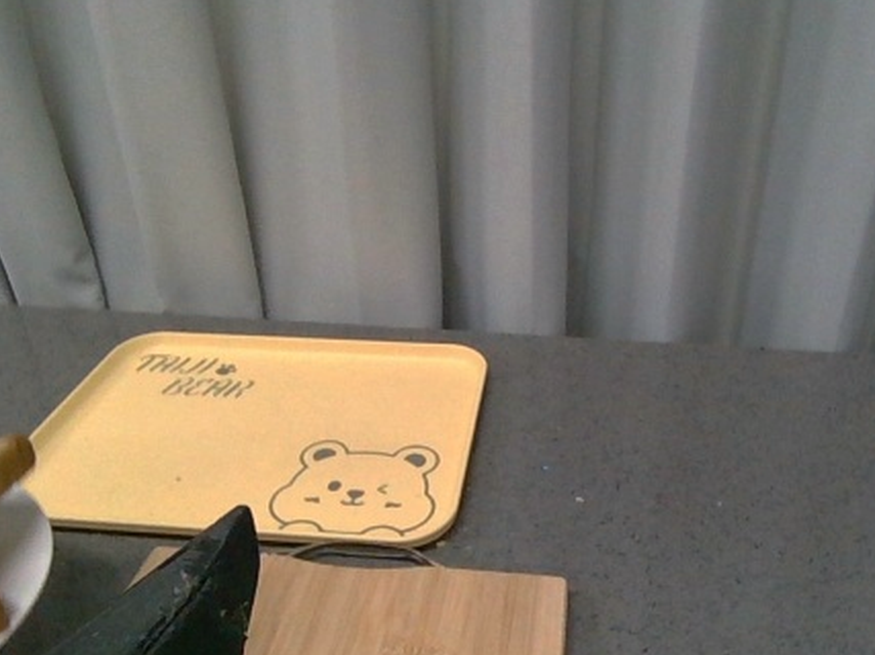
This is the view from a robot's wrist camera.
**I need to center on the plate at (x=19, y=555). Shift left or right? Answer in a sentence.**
Pretty sure it's left.

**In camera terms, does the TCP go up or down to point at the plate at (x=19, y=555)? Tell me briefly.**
Down, toward the plate at (x=19, y=555).

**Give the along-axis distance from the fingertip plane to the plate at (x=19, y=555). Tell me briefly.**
About 21.7cm along the axis.

